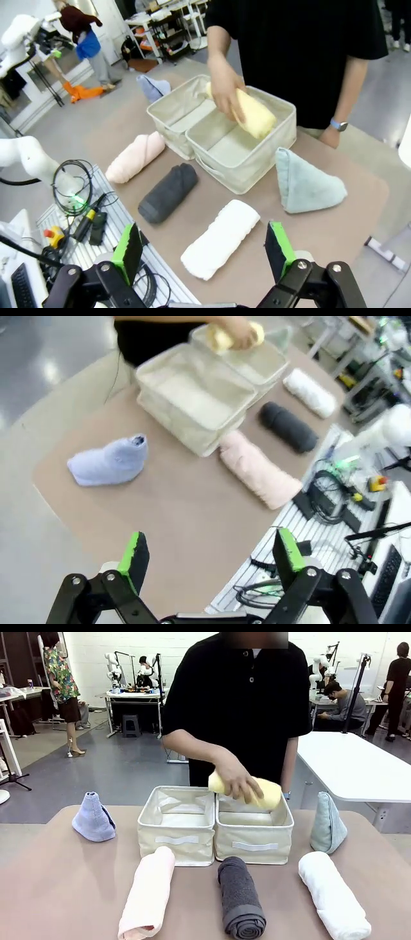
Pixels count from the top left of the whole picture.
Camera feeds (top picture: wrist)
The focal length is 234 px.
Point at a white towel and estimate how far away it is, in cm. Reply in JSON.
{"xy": [222, 239], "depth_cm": 52.7}
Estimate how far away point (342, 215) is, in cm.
54.1
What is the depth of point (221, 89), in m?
0.64
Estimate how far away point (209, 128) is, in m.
0.75
